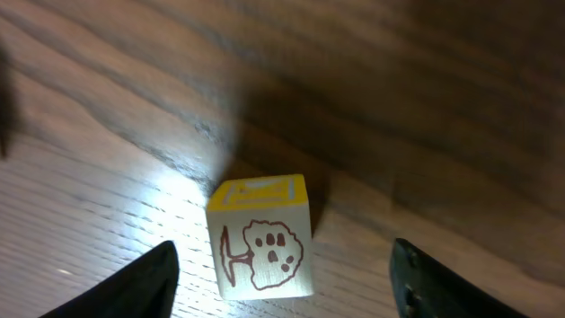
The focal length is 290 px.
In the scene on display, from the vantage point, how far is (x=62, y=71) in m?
0.10

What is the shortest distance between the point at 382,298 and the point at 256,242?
2.81 inches

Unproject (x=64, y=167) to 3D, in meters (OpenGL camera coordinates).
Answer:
(-0.085, -0.003, -0.112)

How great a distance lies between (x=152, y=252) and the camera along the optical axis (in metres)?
0.08

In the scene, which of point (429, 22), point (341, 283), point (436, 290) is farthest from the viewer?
point (341, 283)

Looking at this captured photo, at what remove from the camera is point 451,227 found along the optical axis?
0.382ft

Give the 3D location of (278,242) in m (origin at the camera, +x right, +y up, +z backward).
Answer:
(-0.001, -0.025, -0.086)

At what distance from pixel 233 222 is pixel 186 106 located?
4.8cm

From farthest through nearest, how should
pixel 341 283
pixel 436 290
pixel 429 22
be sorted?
1. pixel 341 283
2. pixel 429 22
3. pixel 436 290

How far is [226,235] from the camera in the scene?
8.6cm

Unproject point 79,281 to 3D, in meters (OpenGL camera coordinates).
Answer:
(-0.087, -0.053, -0.123)

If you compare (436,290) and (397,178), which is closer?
(436,290)

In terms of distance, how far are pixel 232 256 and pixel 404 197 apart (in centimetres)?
7.0

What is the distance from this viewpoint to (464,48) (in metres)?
0.10

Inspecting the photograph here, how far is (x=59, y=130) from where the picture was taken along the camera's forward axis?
0.11m

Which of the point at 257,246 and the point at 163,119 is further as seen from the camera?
the point at 163,119

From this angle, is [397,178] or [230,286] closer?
[230,286]

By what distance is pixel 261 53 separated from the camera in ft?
0.34

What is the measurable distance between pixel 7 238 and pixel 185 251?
0.245 ft

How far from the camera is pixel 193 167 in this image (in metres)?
0.11

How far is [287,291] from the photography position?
8.9cm

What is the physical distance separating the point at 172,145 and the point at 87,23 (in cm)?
5.1

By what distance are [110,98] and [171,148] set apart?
28mm
